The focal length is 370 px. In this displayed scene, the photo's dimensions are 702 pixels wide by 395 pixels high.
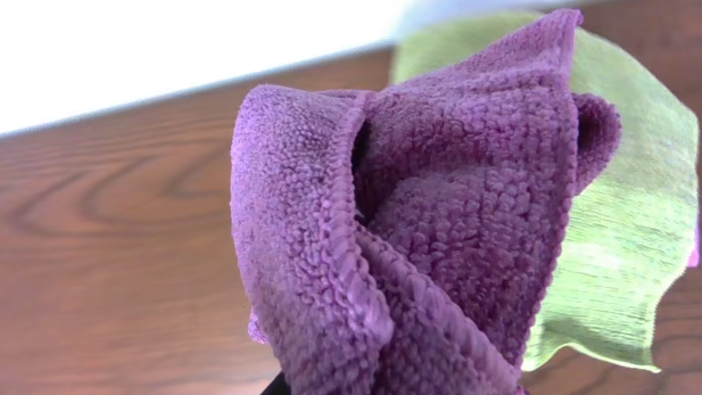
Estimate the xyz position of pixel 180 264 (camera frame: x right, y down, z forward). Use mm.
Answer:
(-177, 69, 380)

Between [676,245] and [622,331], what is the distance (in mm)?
78

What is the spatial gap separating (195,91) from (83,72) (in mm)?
108

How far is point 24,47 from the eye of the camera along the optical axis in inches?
13.21

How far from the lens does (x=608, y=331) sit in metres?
0.293

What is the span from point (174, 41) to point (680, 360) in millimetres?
516

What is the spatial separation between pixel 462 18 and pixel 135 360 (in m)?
0.461

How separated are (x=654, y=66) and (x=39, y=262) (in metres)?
0.662

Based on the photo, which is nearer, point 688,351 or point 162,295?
point 688,351

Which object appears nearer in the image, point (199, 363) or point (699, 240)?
point (699, 240)

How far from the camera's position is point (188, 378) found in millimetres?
356

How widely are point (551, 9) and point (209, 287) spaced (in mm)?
439

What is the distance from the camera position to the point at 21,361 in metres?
0.391

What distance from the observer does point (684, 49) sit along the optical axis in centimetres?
33.3

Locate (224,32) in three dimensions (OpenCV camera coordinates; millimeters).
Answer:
(-122, -159, 351)

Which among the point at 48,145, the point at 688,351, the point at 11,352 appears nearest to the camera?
the point at 688,351

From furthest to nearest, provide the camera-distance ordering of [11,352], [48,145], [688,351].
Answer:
[48,145]
[11,352]
[688,351]

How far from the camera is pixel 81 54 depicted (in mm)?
352

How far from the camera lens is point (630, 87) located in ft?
0.930

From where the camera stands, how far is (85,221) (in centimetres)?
41.1

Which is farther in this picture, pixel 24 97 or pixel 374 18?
pixel 24 97

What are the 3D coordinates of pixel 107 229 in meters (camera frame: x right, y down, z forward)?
(-0.269, 0.035, 0.404)

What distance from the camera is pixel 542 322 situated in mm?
291
